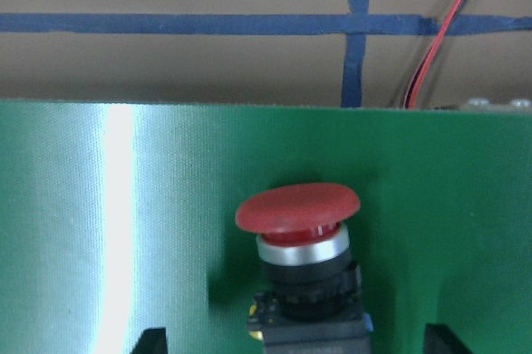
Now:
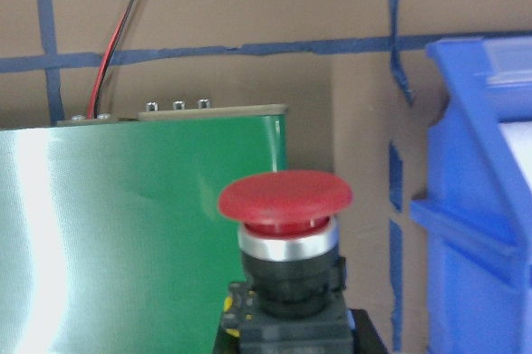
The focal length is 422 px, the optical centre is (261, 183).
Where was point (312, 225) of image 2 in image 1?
moved
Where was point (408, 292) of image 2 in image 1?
out of view
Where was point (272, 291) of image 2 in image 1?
moved
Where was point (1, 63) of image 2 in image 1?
[288, 22]
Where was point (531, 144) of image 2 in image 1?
out of view
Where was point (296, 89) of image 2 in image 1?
out of view
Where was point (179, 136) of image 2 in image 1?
out of view
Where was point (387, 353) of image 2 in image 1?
on the gripper
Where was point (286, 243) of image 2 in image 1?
moved
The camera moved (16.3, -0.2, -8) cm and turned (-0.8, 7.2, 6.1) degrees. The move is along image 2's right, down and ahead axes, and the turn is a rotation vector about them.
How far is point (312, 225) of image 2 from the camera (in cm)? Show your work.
Same point in image 1: it moved, so can't triangulate
Depth ≈ 12.9 cm
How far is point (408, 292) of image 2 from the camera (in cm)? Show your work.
Same point in image 1: out of view, so can't triangulate
Depth ≈ 33.2 cm
